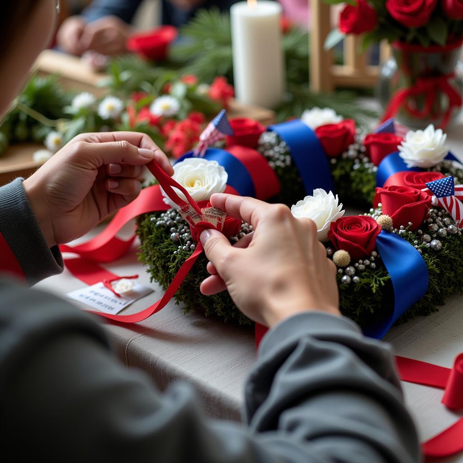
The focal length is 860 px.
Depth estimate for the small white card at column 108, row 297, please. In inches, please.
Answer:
Close to 31.3 inches.
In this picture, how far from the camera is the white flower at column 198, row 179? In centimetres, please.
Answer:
77.7 centimetres or so.
